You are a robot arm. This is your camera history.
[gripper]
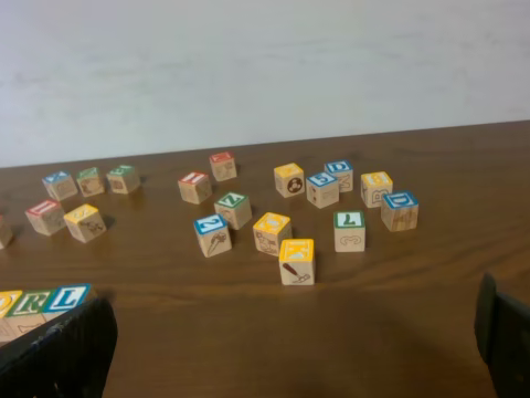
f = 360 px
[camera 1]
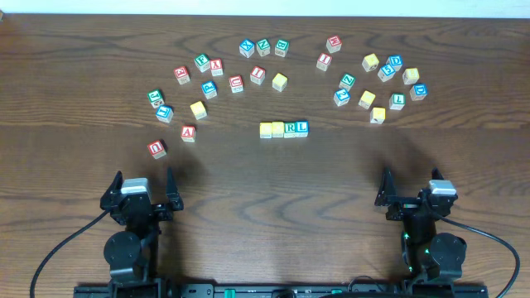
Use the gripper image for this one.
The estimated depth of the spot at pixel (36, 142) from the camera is 25.2 in.
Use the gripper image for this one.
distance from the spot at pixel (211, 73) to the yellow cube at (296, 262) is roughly 14.8 in
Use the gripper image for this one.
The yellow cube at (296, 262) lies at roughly 12.5 in from the camera.
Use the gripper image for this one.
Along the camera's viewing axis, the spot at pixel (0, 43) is 22.1 in out.
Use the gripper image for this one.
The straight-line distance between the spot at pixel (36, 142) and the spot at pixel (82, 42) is 7.9 in.
